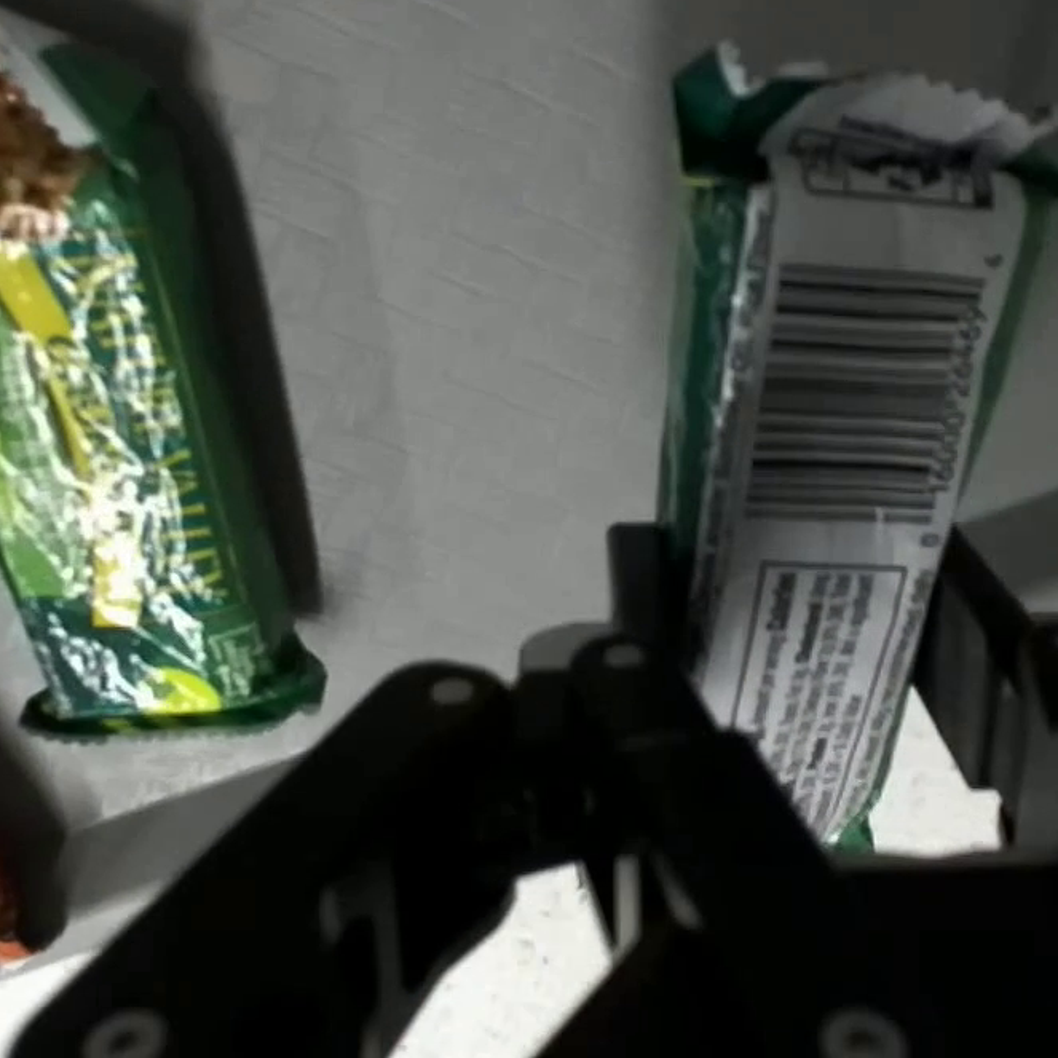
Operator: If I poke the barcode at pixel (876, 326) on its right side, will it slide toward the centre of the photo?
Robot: yes
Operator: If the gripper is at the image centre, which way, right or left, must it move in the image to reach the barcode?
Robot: right
